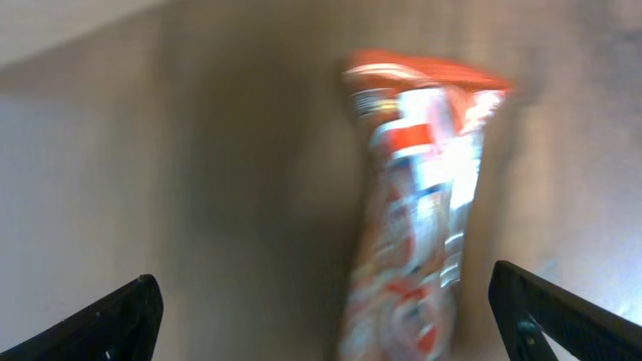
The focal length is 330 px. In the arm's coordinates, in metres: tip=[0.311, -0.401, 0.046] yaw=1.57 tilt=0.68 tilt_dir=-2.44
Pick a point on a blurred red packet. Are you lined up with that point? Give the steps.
Blurred red packet: pixel (421, 202)
Going straight down, the gripper lands at: (374, 267)
Error right in the picture ~ 0.021 m
Error up in the picture ~ 0.028 m
Picture right, in the arm's axes = (cos(yaw), sin(yaw)) = (cos(1.57), sin(1.57)) = (0.001, 1.000)
Picture up, in the arm's axes = (-sin(yaw), cos(yaw)) = (-1.000, 0.001)
Move = error right * picture right + error up * picture up = 0.021 * (0.001, 1.000) + 0.028 * (-1.000, 0.001) = (-0.028, 0.021) m
Goal = tip + move = (0.311, -0.401) + (-0.028, 0.021) = (0.283, -0.380) m
Distance to move = sqrt((-0.028)**2 + 0.021**2) = 0.035 m
Lined up (within 0.02 m)? 0.035 >= 0.02, so no
